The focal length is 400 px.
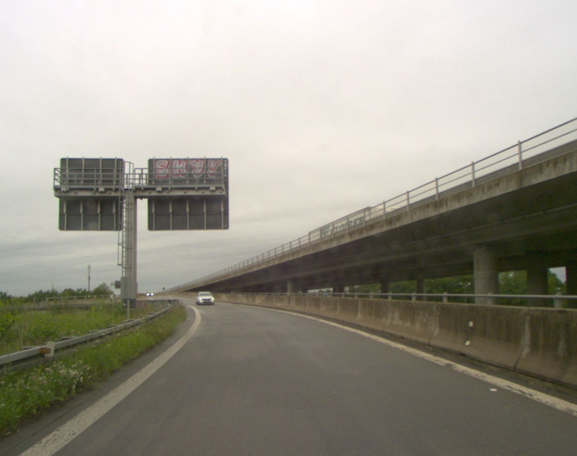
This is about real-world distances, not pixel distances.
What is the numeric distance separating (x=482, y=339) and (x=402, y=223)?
15197 millimetres

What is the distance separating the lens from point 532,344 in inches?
230

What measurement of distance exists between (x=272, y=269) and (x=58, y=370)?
4377 cm

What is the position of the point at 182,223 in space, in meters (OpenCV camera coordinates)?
(-6.33, -0.16, 23.75)

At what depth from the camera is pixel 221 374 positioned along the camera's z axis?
7.67 meters

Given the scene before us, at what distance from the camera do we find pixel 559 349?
5.36 meters

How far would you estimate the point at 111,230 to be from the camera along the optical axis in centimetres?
2342

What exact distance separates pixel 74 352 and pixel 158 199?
1692cm

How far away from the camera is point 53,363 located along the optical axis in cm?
632

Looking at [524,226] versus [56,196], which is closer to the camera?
[524,226]

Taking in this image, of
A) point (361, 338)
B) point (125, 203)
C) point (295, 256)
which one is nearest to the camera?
point (361, 338)

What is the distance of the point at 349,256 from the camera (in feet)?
113

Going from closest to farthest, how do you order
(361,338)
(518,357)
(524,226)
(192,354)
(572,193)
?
(518,357), (192,354), (361,338), (572,193), (524,226)

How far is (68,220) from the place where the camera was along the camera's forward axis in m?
23.3

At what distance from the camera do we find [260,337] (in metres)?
13.3

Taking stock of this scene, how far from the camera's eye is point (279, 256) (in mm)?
46297

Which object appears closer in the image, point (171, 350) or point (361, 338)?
point (171, 350)

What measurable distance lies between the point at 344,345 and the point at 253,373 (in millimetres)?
4424

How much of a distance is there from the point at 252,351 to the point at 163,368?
264 cm

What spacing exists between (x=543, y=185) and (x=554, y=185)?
37 centimetres

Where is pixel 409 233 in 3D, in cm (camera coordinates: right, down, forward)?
(709, 45, 2380)

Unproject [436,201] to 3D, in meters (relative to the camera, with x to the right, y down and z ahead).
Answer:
(7.85, -1.28, 21.90)

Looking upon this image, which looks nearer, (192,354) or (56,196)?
(192,354)
